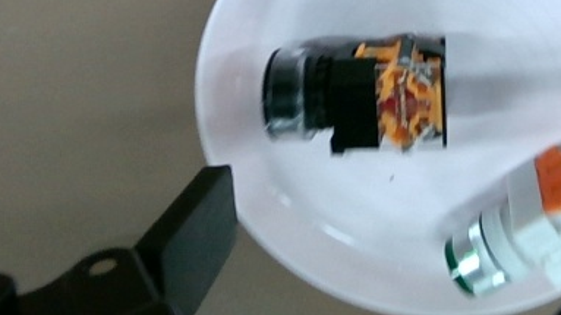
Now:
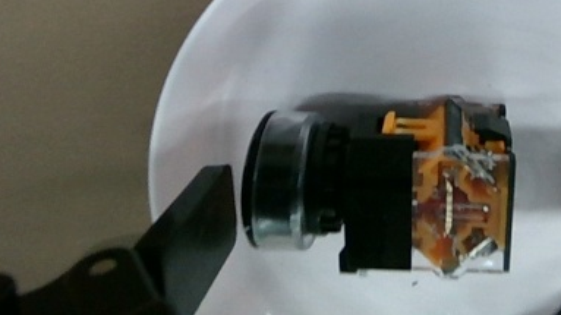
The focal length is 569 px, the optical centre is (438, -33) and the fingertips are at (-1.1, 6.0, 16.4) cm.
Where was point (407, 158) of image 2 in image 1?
[370, 70]
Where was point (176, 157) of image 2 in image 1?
[216, 86]
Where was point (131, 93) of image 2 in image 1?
[180, 45]
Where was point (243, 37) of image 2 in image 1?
[257, 0]
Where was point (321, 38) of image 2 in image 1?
out of view
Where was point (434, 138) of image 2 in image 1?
[391, 57]
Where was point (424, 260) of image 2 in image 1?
[388, 140]
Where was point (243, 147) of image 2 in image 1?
[261, 73]
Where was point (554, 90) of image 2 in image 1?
[480, 25]
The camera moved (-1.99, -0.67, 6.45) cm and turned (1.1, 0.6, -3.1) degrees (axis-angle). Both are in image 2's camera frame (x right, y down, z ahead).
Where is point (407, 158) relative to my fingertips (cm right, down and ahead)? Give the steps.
Same point in image 1: (370, 70)
Lens distortion: small
Corrected for the turn = (370, 70) rotated by (-1.1, -0.6, 3.1) degrees = (358, 77)
Shift in y = 77 - 158 = -81 px
Pixels from centre = 77 - (-33) = 110 px
Depth = (focal length * move down - pixels from centre * move ahead) / shift = (569 * (-0.67) - 110 * 6.45) / (-81) = (-381.23 - 709.5) / (-81) = -1090.73 / (-81) = 13.5 cm
Right of the camera = (x - centre x) * depth / focal length = (407 - 438) * 13.5 / 569 = -0.7 cm
Down from the camera = (y - centre y) * depth / focal length = (158 - (-33)) * 13.5 / 569 = 4.5 cm
Offset = (right, down, depth) - fingertips = (-0.7, 4.5, 13.5) - (-1.1, 6.0, 16.4) = (0.4, -1.5, -2.9) cm
Would closing now pinch that exact spot? maybe
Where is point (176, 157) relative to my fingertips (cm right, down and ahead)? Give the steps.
Same point in image 1: (216, 86)
Lens distortion: small
Corrected for the turn = (216, 86) rotated by (-1.1, -0.6, 3.1) degrees = (202, 86)
Shift in y = 86 - 157 = -71 px
Pixels from centre = 86 - (-33) = 119 px
Depth = (focal length * move down - pixels from centre * move ahead) / shift = (569 * (-0.67) - 119 * 6.45) / (-71) = (-381.23 - 767.55) / (-71) = -1148.78 / (-71) = 16.2 cm
Right of the camera = (x - centre x) * depth / focal length = (176 - 438) * 16.2 / 569 = -7.5 cm
Down from the camera = (y - centre y) * depth / focal length = (157 - (-33)) * 16.2 / 569 = 5.4 cm
Offset = (right, down, depth) - fingertips = (-7.5, 5.4, 16.2) - (-1.1, 6.0, 16.4) = (-6.4, -0.6, -0.2) cm
Would closing now pinch that exact spot? no
